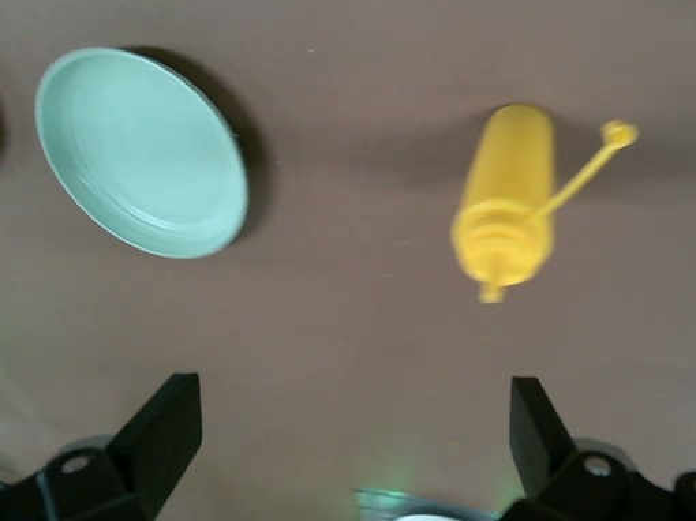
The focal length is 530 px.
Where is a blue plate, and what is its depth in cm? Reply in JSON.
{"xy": [142, 152], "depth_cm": 47.2}
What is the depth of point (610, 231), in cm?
40.2
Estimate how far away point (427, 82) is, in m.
0.379
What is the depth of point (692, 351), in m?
0.438
